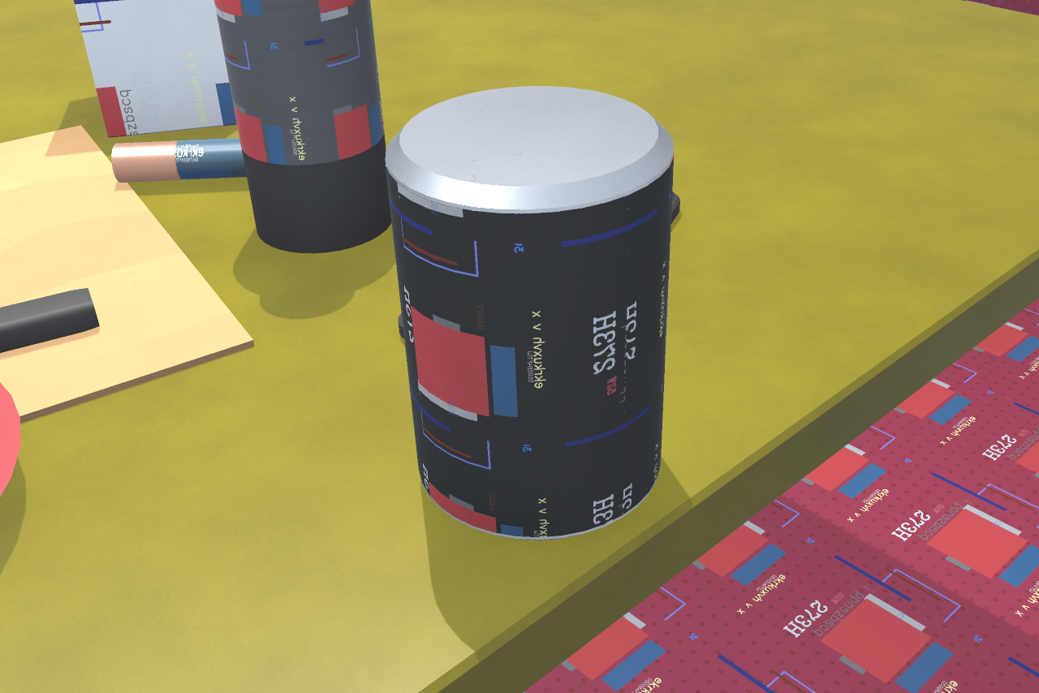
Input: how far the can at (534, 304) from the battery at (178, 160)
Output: about 30.5 cm
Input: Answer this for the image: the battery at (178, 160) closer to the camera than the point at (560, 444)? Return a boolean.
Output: false
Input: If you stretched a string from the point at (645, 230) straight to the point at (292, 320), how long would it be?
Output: about 19.1 cm
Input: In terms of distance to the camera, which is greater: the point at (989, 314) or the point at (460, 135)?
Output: the point at (989, 314)
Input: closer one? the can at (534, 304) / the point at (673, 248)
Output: the can at (534, 304)
